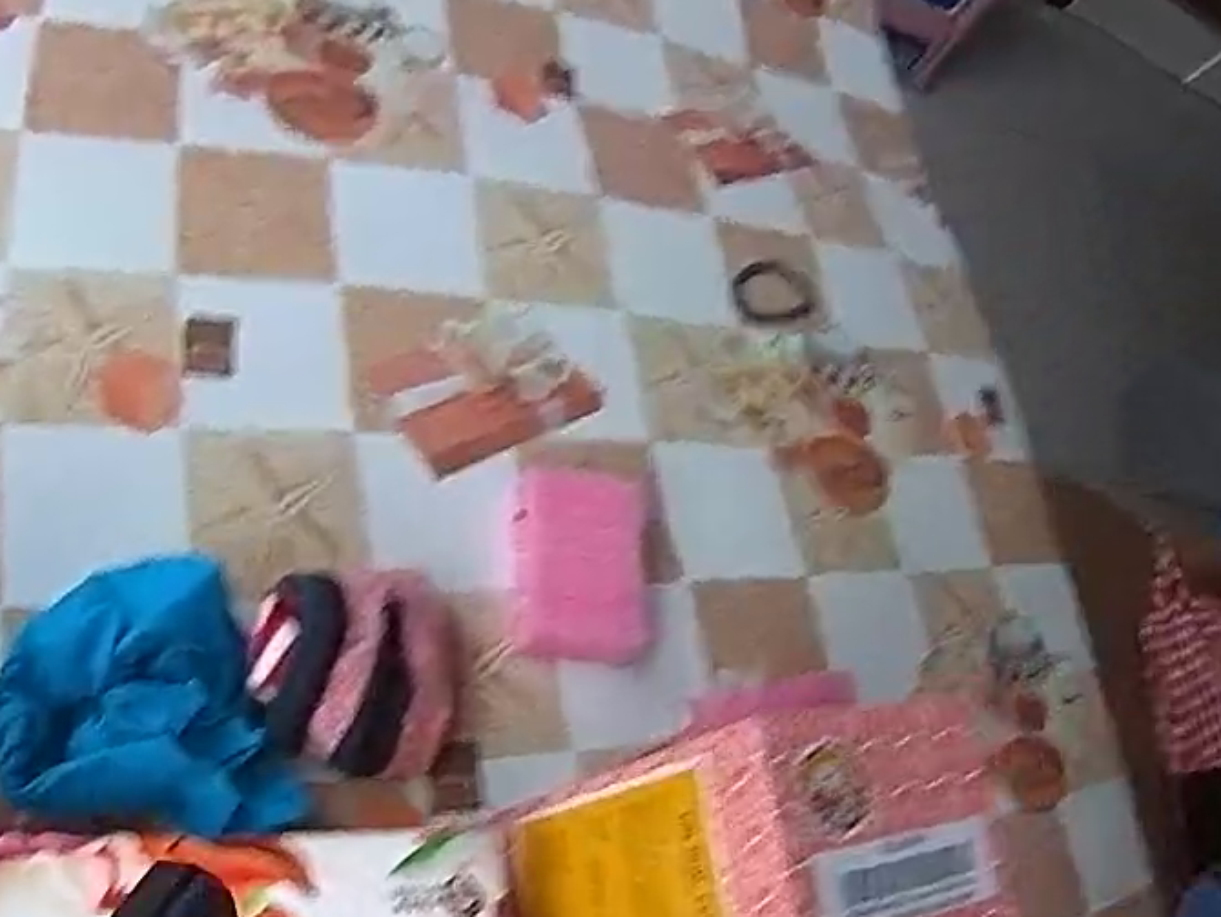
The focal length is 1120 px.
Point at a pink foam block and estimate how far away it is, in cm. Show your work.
Location: (574, 524)
Edges: (580, 471), (580, 659)
Apparent size = 659 − 471 = 188 px
Actual size ≈ 7.2 cm
Depth = focal length × actual size / apparent size = 1120 × 7.2 / 188 = 42.9 cm
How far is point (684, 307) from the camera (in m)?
0.516
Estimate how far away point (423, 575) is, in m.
0.364
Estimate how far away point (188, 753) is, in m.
0.289
